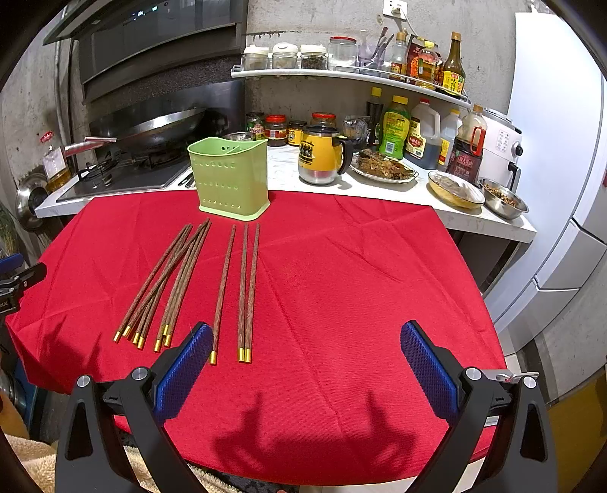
Does pixel (x=488, y=138) lie farther from the camera than pixel (x=453, y=319)?
A: Yes
B: No
Answer: A
Would you say pixel (x=376, y=428) is behind pixel (x=291, y=347), depth-wise, from the camera's view?
A: Yes
B: No
Answer: B
What's the length of the vector from pixel (x=434, y=322) to pixel (x=302, y=222)?
A: 10.8 in
B: 6.5 in
Answer: A
How far away does pixel (x=191, y=409) sit from the point where this was shot?
A: 12.3 in
B: 4.2 in
C: 7.2 in
Answer: C
Pixel (x=434, y=322) or pixel (x=302, y=222), farther from camera?
A: pixel (x=302, y=222)
B: pixel (x=434, y=322)
Answer: A
What's the straight distance from pixel (x=376, y=428) over to pixel (x=453, y=319)?
A: 7.3 in
B: 3.5 in
C: 15.3 in
Answer: A
